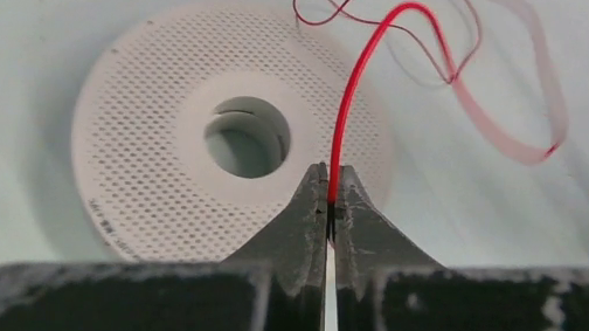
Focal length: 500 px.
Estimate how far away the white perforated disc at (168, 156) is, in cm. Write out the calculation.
Actual size ≈ 18.2 cm
Edge pixels: (99, 229), (295, 23)
Size in the image = √((295 − 99)² + (229 − 23)²) = 284 px
Depth = focal length × actual size ÷ size in the image = 500 × 18.2 ÷ 284 = 32.0 cm
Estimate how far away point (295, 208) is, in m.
0.108
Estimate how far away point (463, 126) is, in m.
0.464
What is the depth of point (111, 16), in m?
0.381
